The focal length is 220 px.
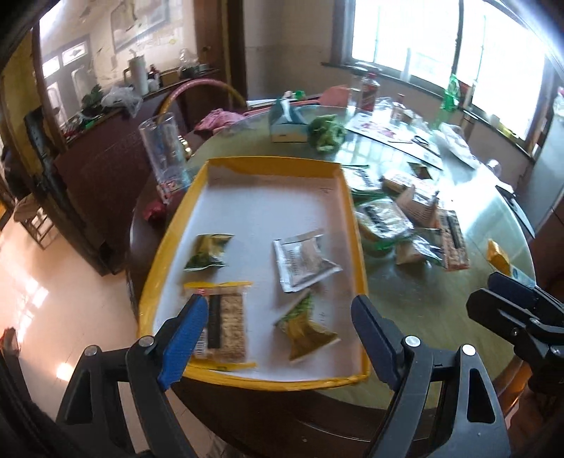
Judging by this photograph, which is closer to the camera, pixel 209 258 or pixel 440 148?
pixel 209 258

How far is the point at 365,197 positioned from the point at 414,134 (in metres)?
0.52

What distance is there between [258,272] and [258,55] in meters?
2.01

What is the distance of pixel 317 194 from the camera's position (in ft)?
1.11

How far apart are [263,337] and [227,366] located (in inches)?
1.92

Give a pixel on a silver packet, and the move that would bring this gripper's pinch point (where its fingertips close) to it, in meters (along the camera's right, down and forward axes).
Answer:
(302, 260), offset (0.028, -0.008, 0.122)

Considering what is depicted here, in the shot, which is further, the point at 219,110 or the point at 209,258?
the point at 219,110

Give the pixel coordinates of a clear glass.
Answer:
[165, 155]

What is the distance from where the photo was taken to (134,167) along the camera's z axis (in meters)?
0.97

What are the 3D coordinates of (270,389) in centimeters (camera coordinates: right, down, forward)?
(-0.7, 12.3, 14.6)

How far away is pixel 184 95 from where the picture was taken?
1063 mm

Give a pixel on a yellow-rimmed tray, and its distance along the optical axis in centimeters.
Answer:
[165,247], 23.7 centimeters

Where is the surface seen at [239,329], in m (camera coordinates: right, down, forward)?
(-0.039, 0.088, 0.195)

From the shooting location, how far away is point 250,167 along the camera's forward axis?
13.78 inches

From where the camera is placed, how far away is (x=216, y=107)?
1.38 metres

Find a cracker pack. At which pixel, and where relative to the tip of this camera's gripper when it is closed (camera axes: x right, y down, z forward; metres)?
(225, 320), offset (-0.053, 0.047, 0.070)

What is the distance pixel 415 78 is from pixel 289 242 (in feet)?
5.53

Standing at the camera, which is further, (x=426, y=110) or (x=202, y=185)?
(x=426, y=110)

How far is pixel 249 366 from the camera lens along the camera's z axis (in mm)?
186

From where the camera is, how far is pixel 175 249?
0.856ft

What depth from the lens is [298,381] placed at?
0.579 ft
